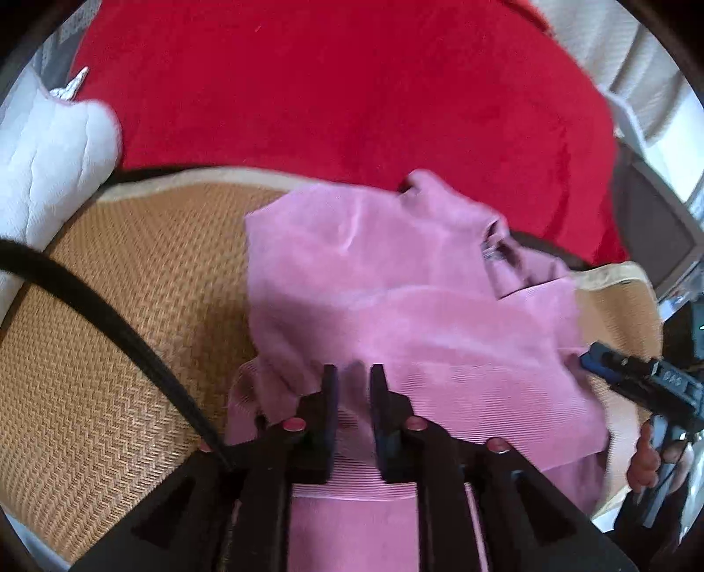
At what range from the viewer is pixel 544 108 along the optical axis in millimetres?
264
